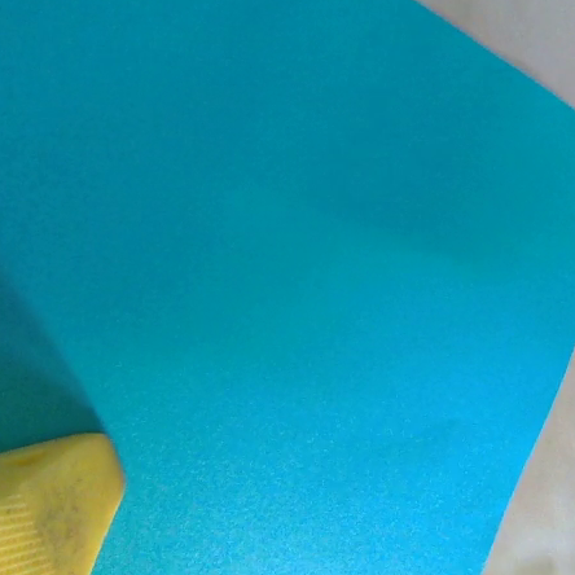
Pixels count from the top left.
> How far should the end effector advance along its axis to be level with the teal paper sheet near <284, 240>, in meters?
It's 0.022 meters.
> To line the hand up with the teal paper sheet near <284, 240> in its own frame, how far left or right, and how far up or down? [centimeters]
You'd move 1.6 centimeters left and 3.5 centimeters up.
